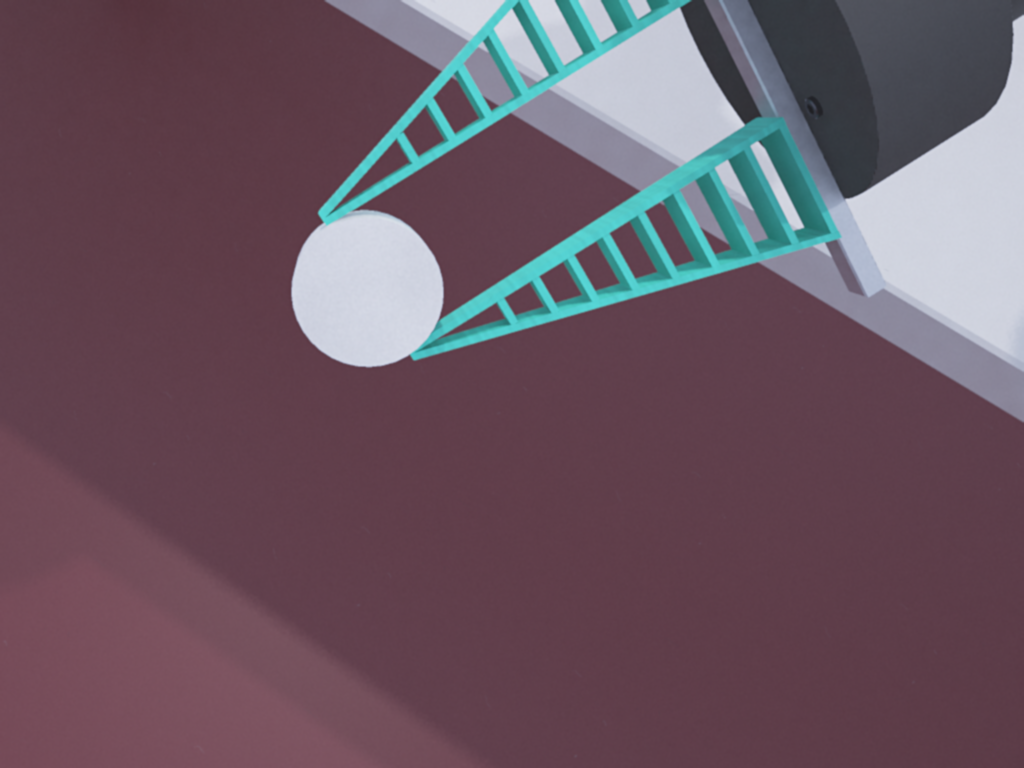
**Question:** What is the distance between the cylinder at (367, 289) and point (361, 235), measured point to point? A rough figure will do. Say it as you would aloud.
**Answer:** one centimetre

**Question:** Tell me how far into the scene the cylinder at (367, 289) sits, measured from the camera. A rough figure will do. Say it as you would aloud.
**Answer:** twenty-three centimetres

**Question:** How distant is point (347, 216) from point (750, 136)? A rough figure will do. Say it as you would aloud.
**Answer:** nine centimetres

